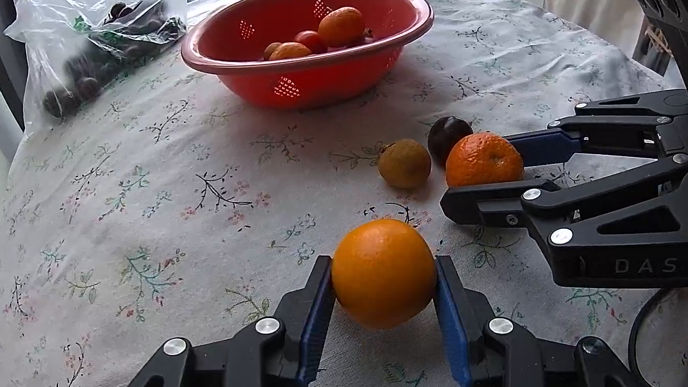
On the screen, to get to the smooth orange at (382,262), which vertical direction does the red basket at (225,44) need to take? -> down
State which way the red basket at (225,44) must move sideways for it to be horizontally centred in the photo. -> right
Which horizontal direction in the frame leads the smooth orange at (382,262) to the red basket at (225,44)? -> left
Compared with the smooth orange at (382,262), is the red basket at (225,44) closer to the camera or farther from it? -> farther
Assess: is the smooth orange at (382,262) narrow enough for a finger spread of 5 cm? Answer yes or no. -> Yes
